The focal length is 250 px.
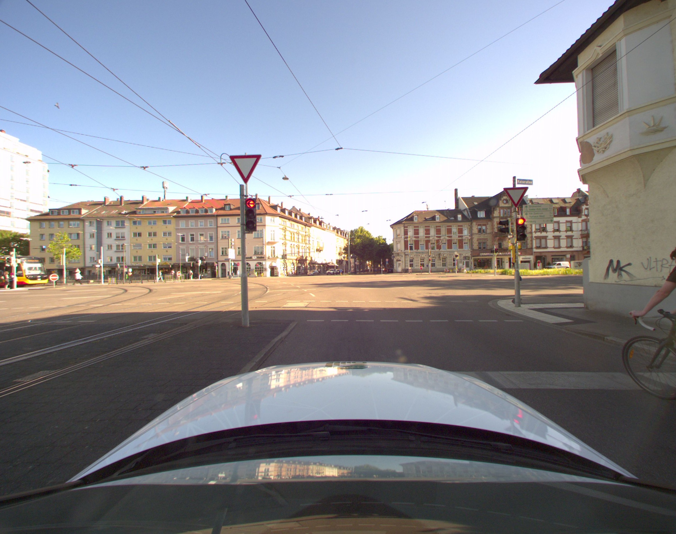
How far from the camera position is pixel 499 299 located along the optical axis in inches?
428

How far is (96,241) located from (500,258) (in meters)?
96.4

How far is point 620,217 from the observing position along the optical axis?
6.69 m

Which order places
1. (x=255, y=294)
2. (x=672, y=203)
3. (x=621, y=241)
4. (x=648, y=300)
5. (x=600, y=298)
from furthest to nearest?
(x=255, y=294)
(x=600, y=298)
(x=621, y=241)
(x=672, y=203)
(x=648, y=300)

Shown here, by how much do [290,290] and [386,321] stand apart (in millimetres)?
10109

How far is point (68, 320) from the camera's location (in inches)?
295

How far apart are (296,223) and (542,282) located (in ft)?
191

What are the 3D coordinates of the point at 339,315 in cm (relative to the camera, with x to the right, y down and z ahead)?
(-11, 150, 767)

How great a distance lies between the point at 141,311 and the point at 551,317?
42.8 feet

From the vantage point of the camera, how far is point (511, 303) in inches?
379

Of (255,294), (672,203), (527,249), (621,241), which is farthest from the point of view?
(527,249)

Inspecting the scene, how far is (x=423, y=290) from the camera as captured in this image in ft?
49.4

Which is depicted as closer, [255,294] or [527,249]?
[255,294]

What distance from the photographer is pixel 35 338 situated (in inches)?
218

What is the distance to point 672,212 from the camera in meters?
5.62

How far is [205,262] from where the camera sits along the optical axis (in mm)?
57907

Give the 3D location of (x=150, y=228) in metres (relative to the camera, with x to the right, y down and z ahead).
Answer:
(-44.44, -8.40, 58.50)

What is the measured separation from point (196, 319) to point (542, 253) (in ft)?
229

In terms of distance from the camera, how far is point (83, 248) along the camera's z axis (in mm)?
58569

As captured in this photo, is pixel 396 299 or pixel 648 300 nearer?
pixel 648 300

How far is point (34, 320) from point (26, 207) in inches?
4503

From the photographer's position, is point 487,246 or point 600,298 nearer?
point 600,298

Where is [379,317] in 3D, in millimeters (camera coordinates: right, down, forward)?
(1067, 1509, 7374)
